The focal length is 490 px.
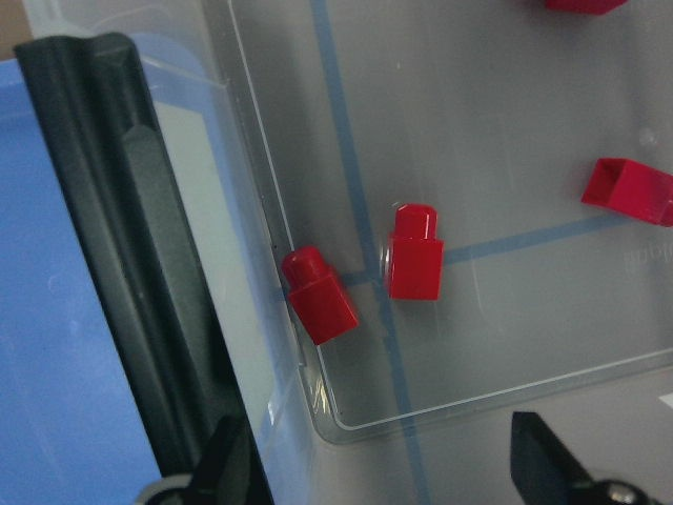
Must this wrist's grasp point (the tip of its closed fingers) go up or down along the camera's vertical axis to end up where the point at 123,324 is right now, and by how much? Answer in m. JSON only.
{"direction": "up", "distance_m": 0.035}

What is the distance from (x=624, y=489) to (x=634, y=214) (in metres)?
0.242

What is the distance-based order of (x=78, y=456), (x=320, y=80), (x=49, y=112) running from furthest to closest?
(x=78, y=456), (x=320, y=80), (x=49, y=112)

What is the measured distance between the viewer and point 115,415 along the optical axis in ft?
1.132

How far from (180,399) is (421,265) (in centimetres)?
17.3

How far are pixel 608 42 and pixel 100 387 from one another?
410 millimetres

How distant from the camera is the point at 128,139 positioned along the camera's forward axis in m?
0.149

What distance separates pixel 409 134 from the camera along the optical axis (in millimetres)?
317

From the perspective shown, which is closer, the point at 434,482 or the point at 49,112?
the point at 49,112

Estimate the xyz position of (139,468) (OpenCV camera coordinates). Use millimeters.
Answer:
(-145, 155, 352)

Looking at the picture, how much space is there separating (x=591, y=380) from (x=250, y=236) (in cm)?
26.3

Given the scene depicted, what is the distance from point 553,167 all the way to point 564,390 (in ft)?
0.526

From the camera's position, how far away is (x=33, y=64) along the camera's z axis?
139 mm

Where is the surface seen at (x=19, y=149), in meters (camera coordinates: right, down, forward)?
(-0.206, -0.067, 0.313)

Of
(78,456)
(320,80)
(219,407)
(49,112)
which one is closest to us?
(49,112)

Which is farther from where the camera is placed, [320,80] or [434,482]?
[434,482]

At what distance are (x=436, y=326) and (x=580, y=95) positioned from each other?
0.588 ft

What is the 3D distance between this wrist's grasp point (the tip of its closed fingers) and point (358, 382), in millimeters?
188

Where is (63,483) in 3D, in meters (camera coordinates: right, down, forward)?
(-0.200, 0.166, 0.353)

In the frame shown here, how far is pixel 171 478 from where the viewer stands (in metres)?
0.162

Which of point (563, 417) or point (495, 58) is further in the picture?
point (563, 417)

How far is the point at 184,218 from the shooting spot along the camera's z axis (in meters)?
0.157

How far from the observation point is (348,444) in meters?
0.353

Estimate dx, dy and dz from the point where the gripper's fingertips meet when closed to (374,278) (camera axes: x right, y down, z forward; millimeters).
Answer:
(12, -41, 172)

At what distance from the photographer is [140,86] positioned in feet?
0.491

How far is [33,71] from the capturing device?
139 mm

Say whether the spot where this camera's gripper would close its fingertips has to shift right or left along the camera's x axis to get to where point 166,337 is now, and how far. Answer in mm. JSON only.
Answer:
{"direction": "left", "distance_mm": 68}
